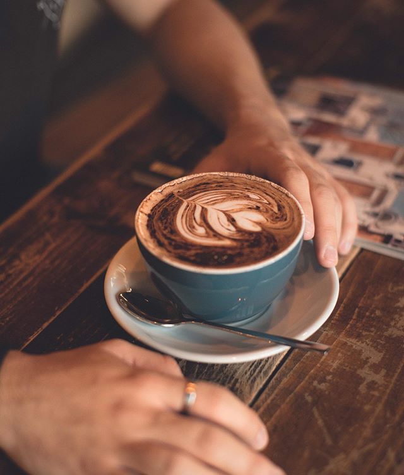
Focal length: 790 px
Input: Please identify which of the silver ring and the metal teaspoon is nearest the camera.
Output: the silver ring
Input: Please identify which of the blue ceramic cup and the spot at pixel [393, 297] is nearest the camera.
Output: the blue ceramic cup
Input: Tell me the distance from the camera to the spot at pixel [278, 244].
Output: 49.3 cm
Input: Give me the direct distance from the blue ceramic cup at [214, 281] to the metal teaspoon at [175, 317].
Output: 4.9 cm
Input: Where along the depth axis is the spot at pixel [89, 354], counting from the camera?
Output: 46.4 cm
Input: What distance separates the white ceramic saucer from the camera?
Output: 49.6 cm
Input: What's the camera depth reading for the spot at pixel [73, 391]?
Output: 44.5 cm
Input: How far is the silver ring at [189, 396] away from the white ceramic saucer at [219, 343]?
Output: 6.4 cm
